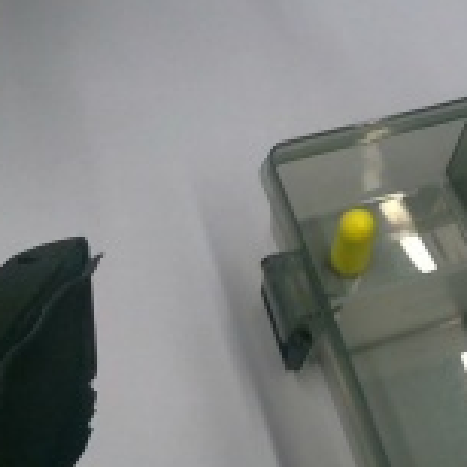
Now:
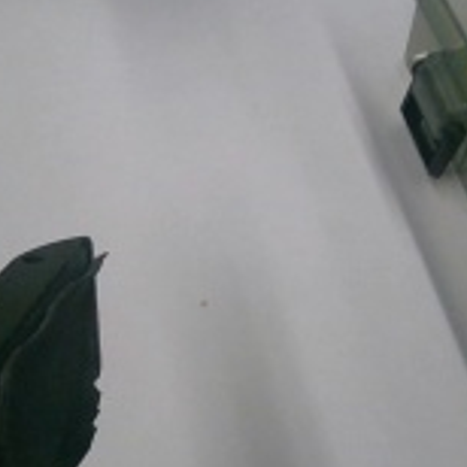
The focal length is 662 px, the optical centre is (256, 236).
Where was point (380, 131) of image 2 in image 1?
[241, 311]
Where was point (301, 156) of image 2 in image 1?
[158, 341]
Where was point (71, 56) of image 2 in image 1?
out of view
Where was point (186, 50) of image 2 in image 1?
[46, 218]
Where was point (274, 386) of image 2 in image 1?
out of view
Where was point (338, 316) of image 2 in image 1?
out of view
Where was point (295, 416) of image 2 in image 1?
out of view
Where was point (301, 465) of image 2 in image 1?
out of view
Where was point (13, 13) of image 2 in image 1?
out of view
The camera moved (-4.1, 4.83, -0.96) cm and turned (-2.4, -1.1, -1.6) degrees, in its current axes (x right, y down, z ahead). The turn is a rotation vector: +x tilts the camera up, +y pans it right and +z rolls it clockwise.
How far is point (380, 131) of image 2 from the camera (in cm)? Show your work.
Same point in image 1: (241, 311)
Lens distortion: small
Without the rotation = (241, 311) rotated by (2.4, 1.1, 1.6) degrees = (252, 283)
Shift in y = 283 - 131 = 152 px
Pixels from centre = 283 - 236 = 47 px
Depth = (focal length * move down - pixels from centre * move ahead) / shift = (662 * 4.83 - 47 * (-0.96)) / 152 = (3197.46 - (-45.12)) / 152 = 3242.58 / 152 = 21.3 cm
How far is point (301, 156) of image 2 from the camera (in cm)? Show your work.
Same point in image 1: (158, 341)
Lens distortion: small
Without the rotation = (158, 341) rotated by (2.4, 1.1, 1.6) degrees = (169, 310)
Shift in y = 310 - 156 = 154 px
Pixels from centre = 310 - 236 = 74 px
Depth = (focal length * move down - pixels from centre * move ahead) / shift = (662 * 4.83 - 74 * (-0.96)) / 154 = (3197.46 - (-71.04)) / 154 = 3268.5 / 154 = 21.2 cm
